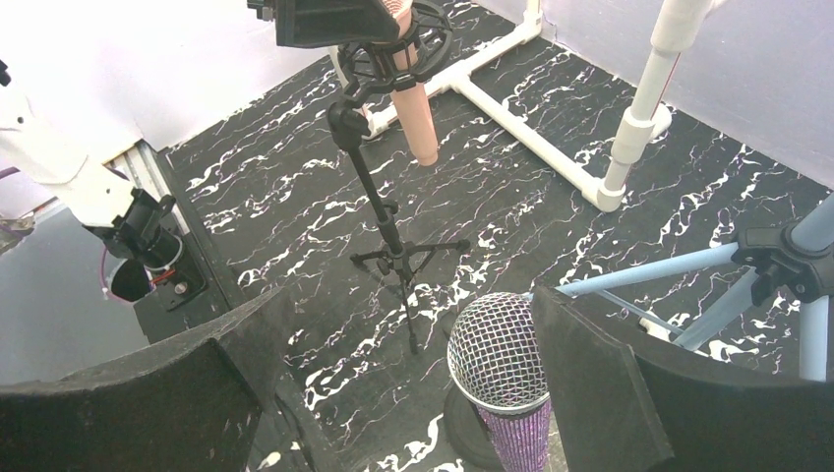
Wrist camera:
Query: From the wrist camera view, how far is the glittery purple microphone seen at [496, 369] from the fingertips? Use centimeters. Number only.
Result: 4.8
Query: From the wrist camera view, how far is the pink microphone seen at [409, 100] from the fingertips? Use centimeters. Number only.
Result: 28.1
